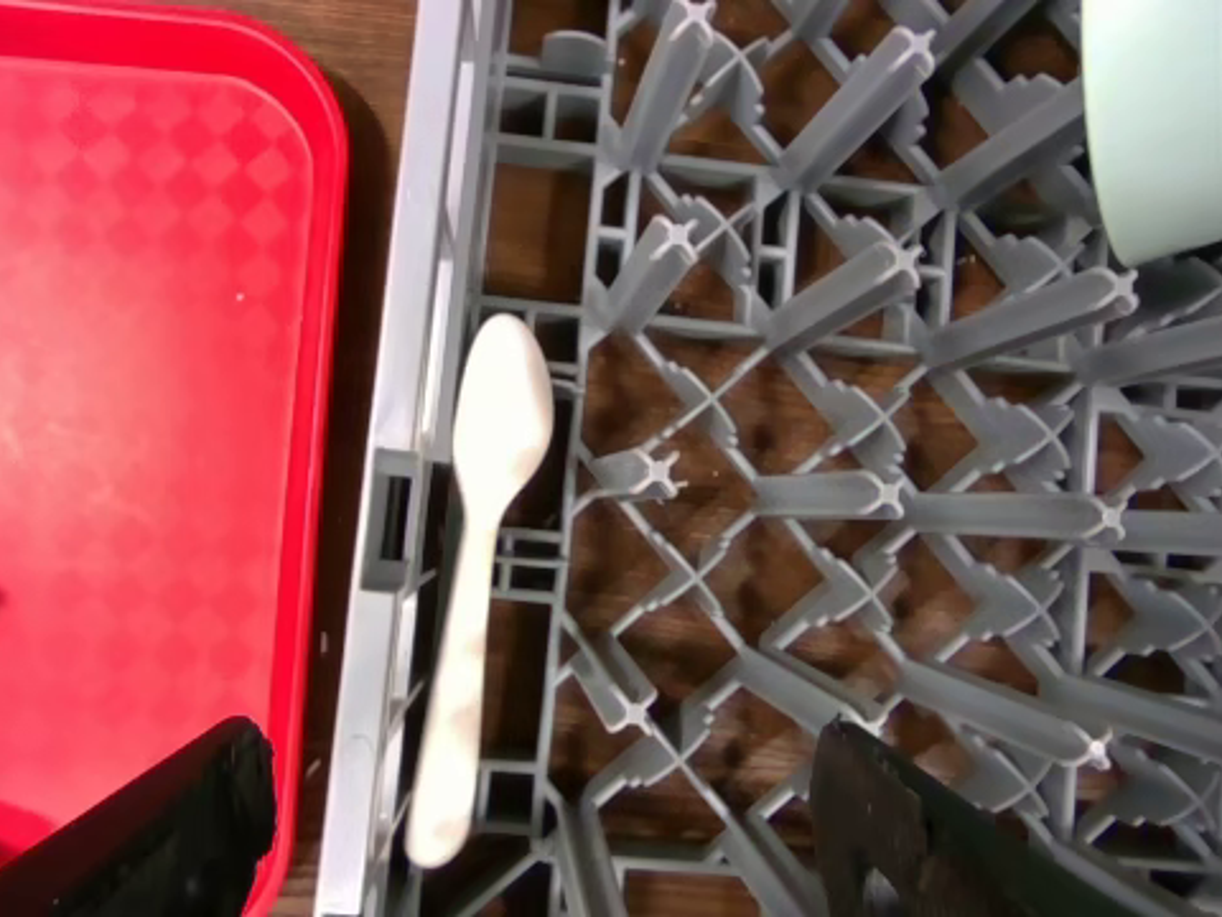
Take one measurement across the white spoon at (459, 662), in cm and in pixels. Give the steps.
True span: about 15.9 cm
Edge pixels: (422, 868), (522, 321)
Span in pixels = sqrt((522 - 422)^2 + (868 - 321)^2) = 556 px
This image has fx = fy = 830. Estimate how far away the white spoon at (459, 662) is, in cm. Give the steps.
Depth = focal length * true span / span in pixels = 830 * 15.9 / 556 = 23.7 cm
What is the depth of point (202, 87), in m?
0.28
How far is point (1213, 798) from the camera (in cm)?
26.8
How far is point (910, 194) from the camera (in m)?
0.27
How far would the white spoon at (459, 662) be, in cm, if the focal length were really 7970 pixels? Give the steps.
Depth = focal length * true span / span in pixels = 7970 * 15.9 / 556 = 227.9 cm
